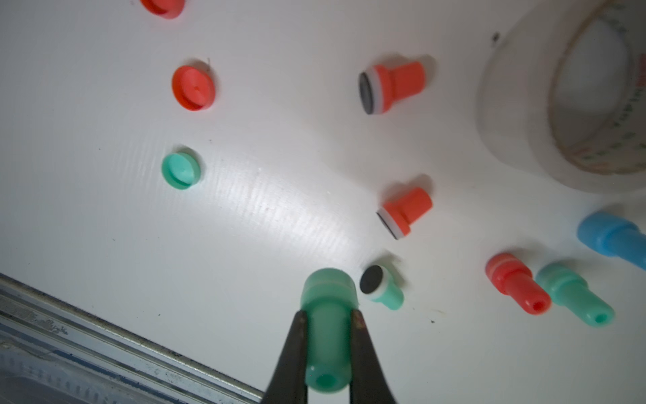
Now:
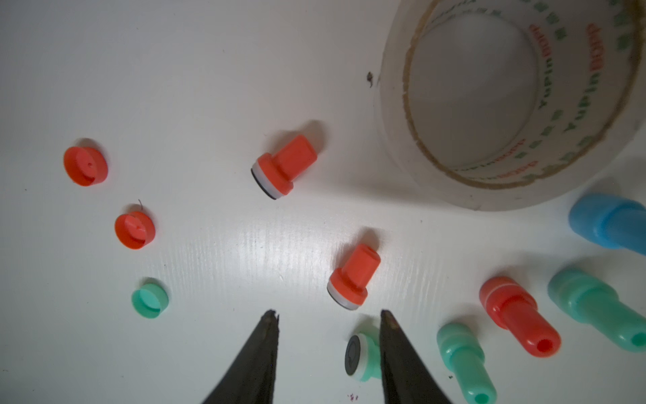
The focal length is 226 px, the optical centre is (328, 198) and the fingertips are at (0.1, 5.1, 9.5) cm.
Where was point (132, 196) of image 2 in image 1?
[201, 50]
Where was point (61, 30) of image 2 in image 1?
out of view
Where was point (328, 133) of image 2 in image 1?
[436, 72]
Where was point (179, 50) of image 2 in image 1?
out of view
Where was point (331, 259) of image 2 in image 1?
[381, 191]
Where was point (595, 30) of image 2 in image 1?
out of view
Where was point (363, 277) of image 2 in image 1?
[414, 214]
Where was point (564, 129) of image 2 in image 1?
[635, 146]
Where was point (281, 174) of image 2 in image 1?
[392, 90]
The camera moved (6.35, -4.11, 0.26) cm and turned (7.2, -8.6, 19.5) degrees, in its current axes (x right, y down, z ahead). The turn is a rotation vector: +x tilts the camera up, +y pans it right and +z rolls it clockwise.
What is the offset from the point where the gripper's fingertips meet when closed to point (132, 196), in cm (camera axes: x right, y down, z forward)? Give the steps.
In image 1: (201, 50)
Lens distortion: small
Without the rotation = (201, 50) rotated by (-7.2, 8.6, -19.5) degrees = (216, 134)
Parallax in x = 216 - 132 = 84 px
Pixels from centre = 216 - 328 = -112 px
Depth = (focal length * move right - pixels from centre * move ahead) / parallax = (226 * 6.35 - (-112) * 0.26) / 84 = (1435.1 - (-29.12)) / 84 = 1464.22 / 84 = 17.4 cm
Right of the camera = (x - centre x) * depth / focal length = (132 - 328) * 17.4 / 226 = -15.1 cm
Down from the camera = (y - centre y) * depth / focal length = (196 - 198) * 17.4 / 226 = -0.2 cm
Offset = (right, down, depth) - fingertips = (-15.1, -0.2, 17.4) - (0.1, 5.1, 9.5) = (-15.2, -5.3, 7.9) cm
Would closing now pinch that exact spot? no
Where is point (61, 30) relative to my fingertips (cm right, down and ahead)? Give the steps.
In image 1: out of view, so can't triangulate
Estimated depth ~ 14.5 cm
Right of the camera ~ -17.2 cm
Down from the camera ~ -10.0 cm
Offset = (right, down, depth) - fingertips = (-17.2, -10.0, 14.5) - (0.1, 5.1, 9.5) = (-17.3, -15.1, 5.0) cm
Would closing now pinch that exact spot? no
